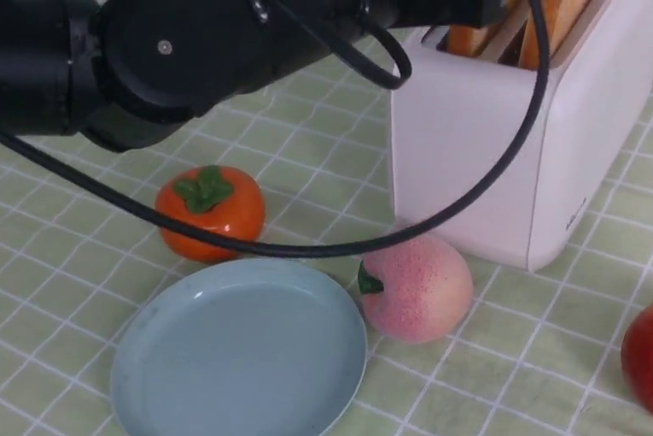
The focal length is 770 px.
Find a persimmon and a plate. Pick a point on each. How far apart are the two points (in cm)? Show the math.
Persimmon: pixel (213, 197), depth ≈ 60.7 cm
Plate: pixel (240, 362), depth ≈ 57.1 cm
Difference in the image plane ≈ 12.9 cm
Depth difference = 60.7 - 57.1 = 3.6 cm
Total distance = √(difference in the image plane² + depth difference²) = √(12.9² + 3.6²) = 13.4 cm
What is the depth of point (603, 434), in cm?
49.2
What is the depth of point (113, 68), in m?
0.313
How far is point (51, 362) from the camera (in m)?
0.609
